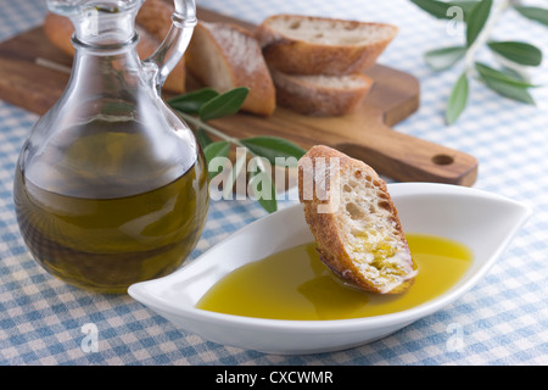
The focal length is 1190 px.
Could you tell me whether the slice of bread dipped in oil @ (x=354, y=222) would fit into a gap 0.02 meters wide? no
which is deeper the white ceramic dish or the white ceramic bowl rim the white ceramic dish
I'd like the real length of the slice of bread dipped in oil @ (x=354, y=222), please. ~0.079 meters
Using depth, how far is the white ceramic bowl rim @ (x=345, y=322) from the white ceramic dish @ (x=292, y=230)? ~0.095 meters
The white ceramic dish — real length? ~0.183 meters
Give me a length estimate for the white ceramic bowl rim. ~0.171 meters
